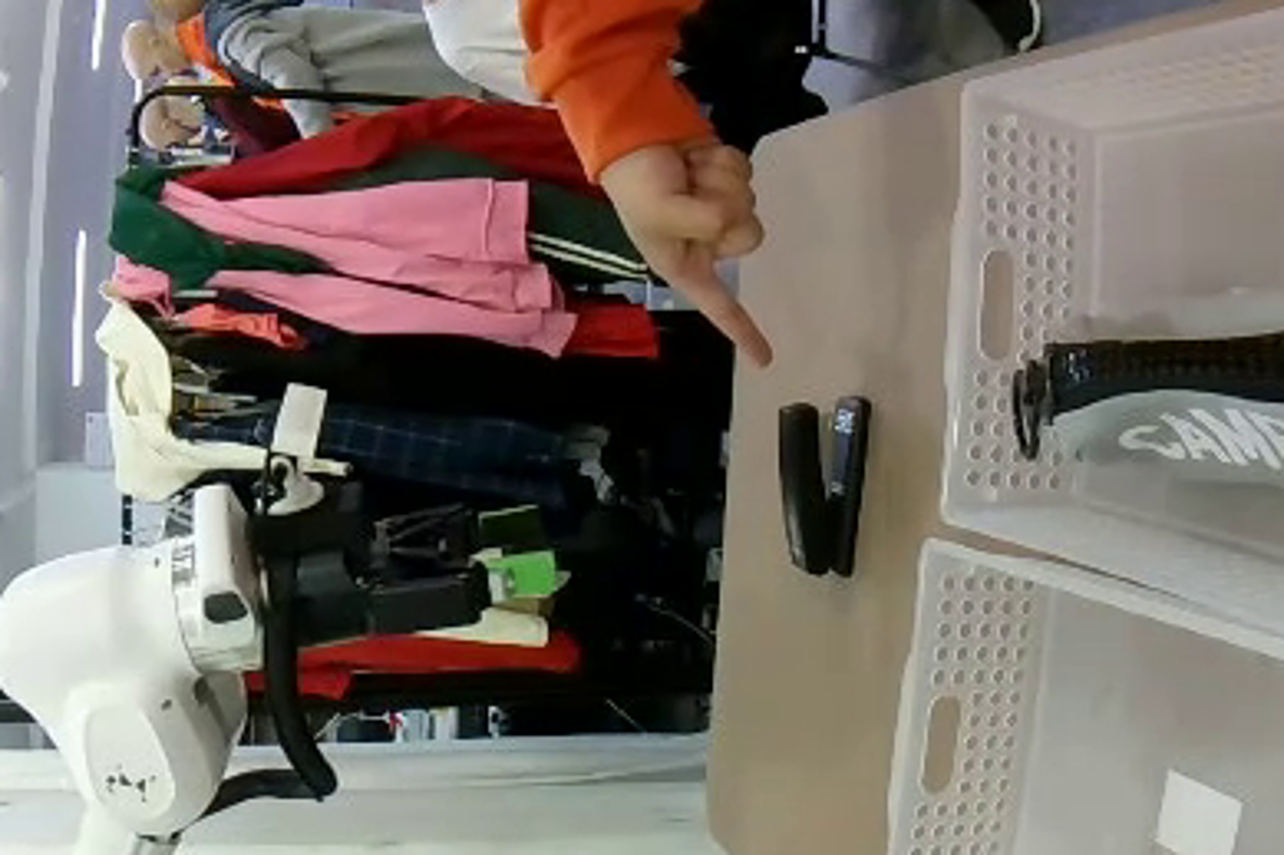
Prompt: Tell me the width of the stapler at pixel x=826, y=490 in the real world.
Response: 5.5 centimeters.

